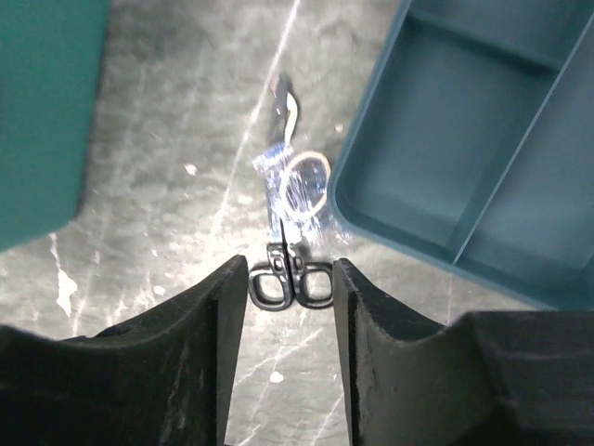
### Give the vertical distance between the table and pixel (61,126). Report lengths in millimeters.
29

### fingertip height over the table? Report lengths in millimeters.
80

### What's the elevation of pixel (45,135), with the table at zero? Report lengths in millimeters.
40

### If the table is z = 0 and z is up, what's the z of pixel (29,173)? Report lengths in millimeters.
48

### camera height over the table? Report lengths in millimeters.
216

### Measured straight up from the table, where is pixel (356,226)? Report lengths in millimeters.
24

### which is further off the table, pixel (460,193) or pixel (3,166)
pixel (3,166)

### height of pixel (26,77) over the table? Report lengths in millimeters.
56

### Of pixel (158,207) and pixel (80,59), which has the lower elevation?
pixel (158,207)

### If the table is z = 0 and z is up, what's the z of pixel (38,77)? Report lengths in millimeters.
49

